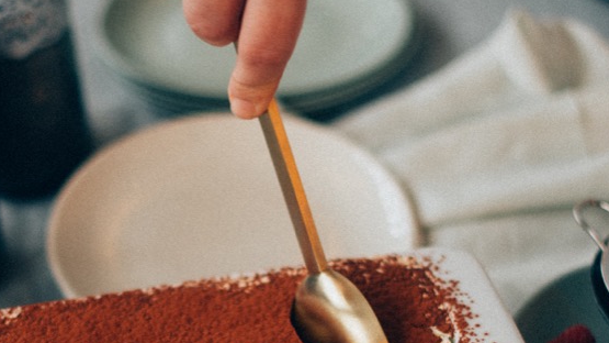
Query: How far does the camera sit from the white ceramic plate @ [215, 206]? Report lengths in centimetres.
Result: 69.2 cm.
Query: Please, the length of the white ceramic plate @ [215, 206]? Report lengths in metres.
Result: 0.161 m.
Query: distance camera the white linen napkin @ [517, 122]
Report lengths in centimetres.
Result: 70.2 cm.
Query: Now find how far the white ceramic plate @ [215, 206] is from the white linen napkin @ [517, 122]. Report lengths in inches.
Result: 5.8 in.
